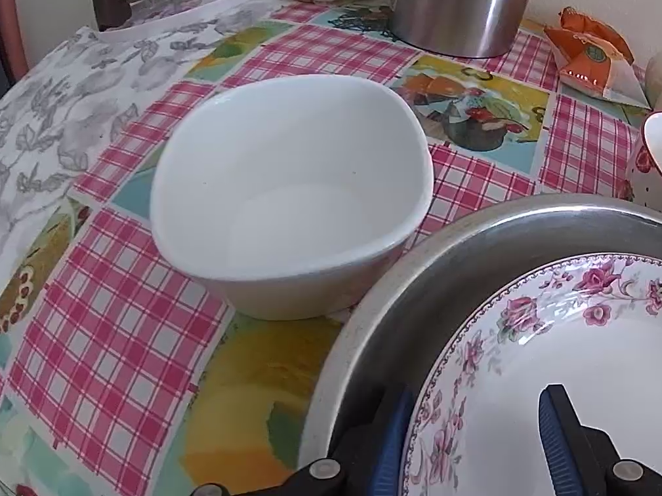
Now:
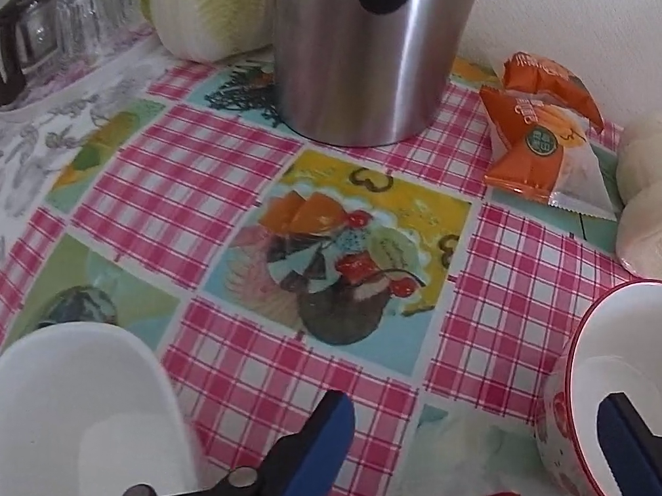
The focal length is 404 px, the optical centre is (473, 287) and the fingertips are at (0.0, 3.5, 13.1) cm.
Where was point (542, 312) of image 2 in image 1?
[609, 155]
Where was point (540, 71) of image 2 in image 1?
[586, 18]
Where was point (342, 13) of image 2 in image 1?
out of view
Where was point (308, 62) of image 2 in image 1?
out of view
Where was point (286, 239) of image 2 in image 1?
[425, 95]
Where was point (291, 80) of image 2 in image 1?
[413, 6]
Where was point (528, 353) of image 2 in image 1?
[604, 175]
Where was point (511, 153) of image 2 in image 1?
[574, 61]
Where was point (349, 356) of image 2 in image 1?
[484, 158]
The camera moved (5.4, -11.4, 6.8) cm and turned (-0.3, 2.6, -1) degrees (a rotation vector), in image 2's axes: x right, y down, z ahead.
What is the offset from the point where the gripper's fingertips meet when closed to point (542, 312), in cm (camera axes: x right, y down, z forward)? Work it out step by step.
Same point in image 1: (609, 155)
Lens distortion: too large to triangulate
Estimated depth ≈ 21.9 cm
Right of the camera = (x - centre x) * depth / focal length = (542 - 473) * 21.9 / 404 = 3.7 cm
Down from the camera = (y - centre y) * depth / focal length = (312 - 287) * 21.9 / 404 = 1.4 cm
Offset = (right, down, depth) - fingertips = (3.7, 1.4, 21.9) - (0.0, 3.5, 13.1) = (3.7, -2.1, 8.8) cm
Between the fingers? no
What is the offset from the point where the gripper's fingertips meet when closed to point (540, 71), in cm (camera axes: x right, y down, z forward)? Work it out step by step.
Same point in image 1: (586, 18)
Lens distortion: too large to triangulate
Estimated depth ≈ 27.4 cm
Right of the camera ≈ 5.2 cm
Down from the camera ≈ -16.5 cm
Offset = (right, down, depth) - fingertips = (5.2, -16.5, 27.4) - (0.0, 3.5, 13.1) = (5.2, -20.0, 14.3) cm
Between the fingers? no
